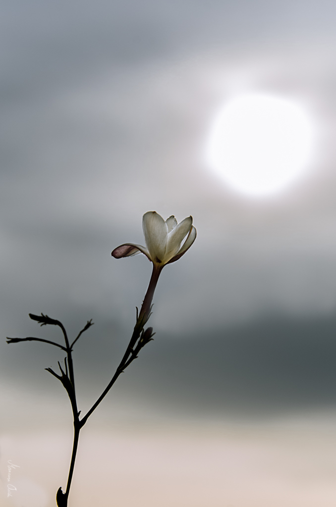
What's the minimum gripper opening that fits around the thin stem at pixel (134, 337)?
About 0.002 meters across.
What gripper opening do I need for the flower petal at pixel (155, 235)?
Just about 0.007 meters.
checking depth order, the white flower or the small branch at pixel (60, 325) nearer the camera?
The small branch, by the look of it.
How big is the flower petal at pixel (155, 235) along its longest side?
That's around 0.016 meters.
The flower petal at pixel (155, 235) is how far from the camera?
Close to 0.192 meters.
Give me a length estimate for the thin stem at pixel (134, 337).
About 0.053 meters, I think.
Depth reading at the thin stem at pixel (134, 337)?
Maybe 0.175 meters.
